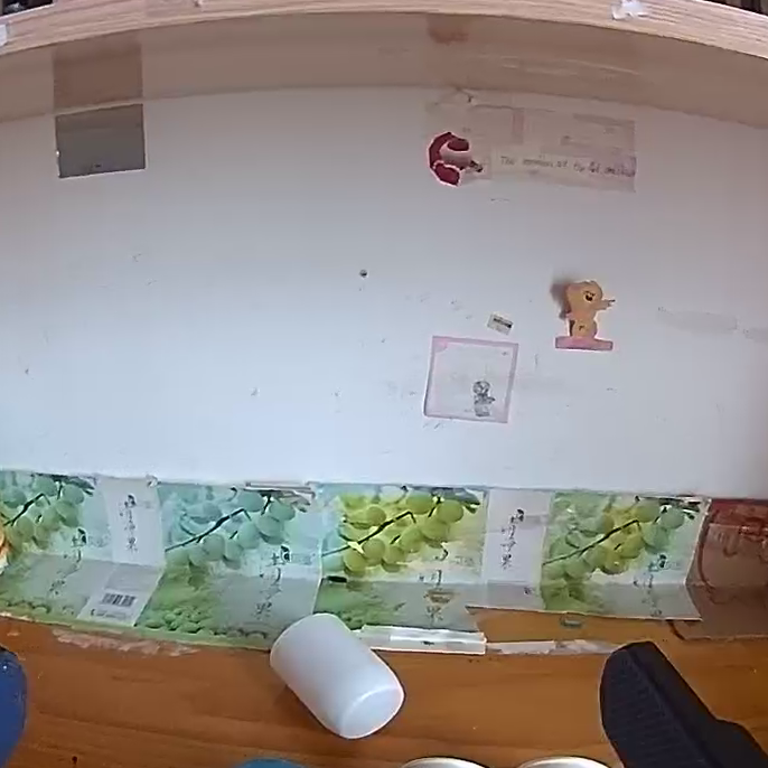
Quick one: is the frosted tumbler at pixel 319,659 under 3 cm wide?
no
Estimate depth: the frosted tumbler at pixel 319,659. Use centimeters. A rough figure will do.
Its depth is about 48 cm.
